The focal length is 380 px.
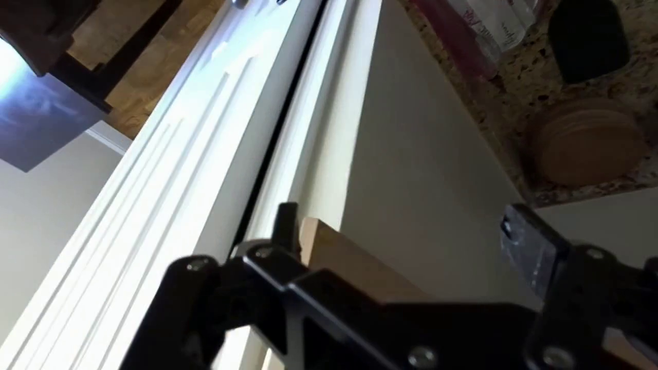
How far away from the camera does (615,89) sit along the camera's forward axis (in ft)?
2.286

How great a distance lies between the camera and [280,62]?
498 mm

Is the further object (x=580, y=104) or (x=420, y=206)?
(x=580, y=104)

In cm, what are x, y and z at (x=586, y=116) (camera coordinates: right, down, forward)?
(46.6, -12.7, 69.0)

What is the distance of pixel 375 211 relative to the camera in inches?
13.43

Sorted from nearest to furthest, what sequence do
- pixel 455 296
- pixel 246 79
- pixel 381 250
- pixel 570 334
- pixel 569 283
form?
pixel 570 334 < pixel 569 283 < pixel 381 250 < pixel 455 296 < pixel 246 79

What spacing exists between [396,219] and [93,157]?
2.277m

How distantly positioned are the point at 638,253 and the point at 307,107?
69.2 cm

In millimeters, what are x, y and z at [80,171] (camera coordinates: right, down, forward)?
(-1377, -80, 2072)

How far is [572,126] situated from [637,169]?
0.638 feet

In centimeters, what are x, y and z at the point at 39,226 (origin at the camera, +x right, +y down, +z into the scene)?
(-143.7, 20.0, 186.1)

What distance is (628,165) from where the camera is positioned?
28.70 inches

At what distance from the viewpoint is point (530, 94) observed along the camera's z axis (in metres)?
0.737

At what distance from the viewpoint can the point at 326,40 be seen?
0.487 metres

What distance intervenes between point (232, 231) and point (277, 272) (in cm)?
27.3

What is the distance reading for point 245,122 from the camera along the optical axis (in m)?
0.430

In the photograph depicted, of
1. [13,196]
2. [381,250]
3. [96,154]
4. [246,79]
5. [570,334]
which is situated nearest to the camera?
[570,334]

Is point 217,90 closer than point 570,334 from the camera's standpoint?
No

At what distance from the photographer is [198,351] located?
0.084m

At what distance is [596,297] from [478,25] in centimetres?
54.8

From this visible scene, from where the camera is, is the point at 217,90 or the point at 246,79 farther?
the point at 217,90

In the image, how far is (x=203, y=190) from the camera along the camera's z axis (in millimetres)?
402

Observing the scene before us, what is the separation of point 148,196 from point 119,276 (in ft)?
0.451
